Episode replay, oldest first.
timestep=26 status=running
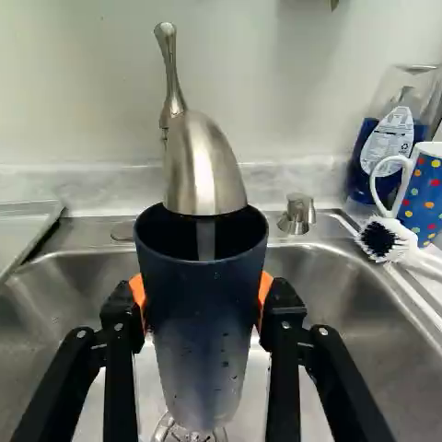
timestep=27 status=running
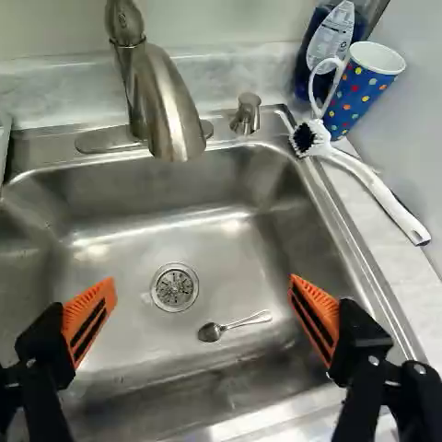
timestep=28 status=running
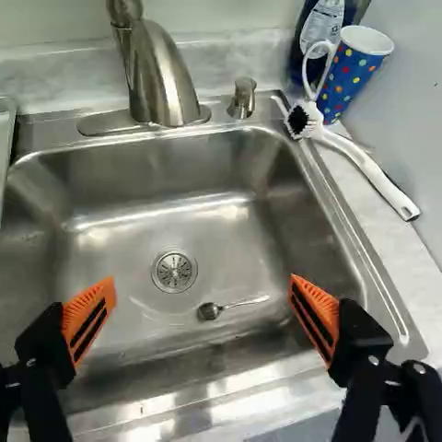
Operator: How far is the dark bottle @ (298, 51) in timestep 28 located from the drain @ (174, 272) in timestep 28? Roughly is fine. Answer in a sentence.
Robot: The distance of the dark bottle @ (298, 51) in timestep 28 from the drain @ (174, 272) in timestep 28 is about 53 centimeters.
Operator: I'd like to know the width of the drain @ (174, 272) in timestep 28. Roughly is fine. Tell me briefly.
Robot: The drain @ (174, 272) in timestep 28 has a width of 11 centimeters.
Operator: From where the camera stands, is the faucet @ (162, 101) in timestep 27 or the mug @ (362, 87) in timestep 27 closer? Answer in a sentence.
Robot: When the faucet @ (162, 101) in timestep 27 and the mug @ (362, 87) in timestep 27 are compared by distance to the camera, the closer is the faucet.
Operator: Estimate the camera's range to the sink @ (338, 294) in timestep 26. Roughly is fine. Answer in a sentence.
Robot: The sink @ (338, 294) in timestep 26 lies at roughly 35 centimeters from the camera.
